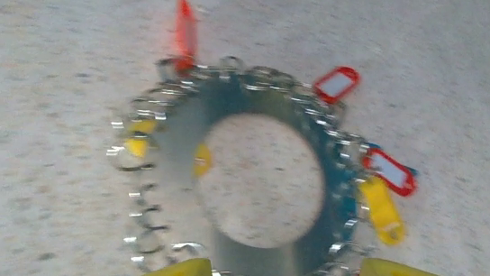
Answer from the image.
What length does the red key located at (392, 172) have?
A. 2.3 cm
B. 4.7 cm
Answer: B. 4.7 cm
